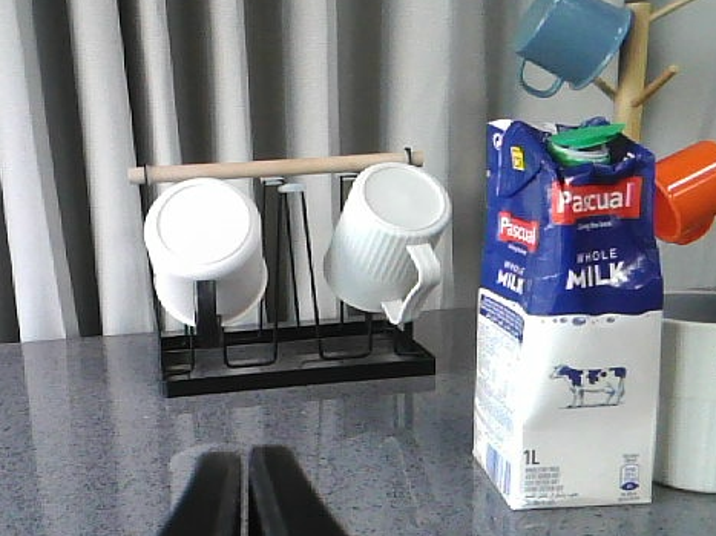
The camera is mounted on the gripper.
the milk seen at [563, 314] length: 197 millimeters.
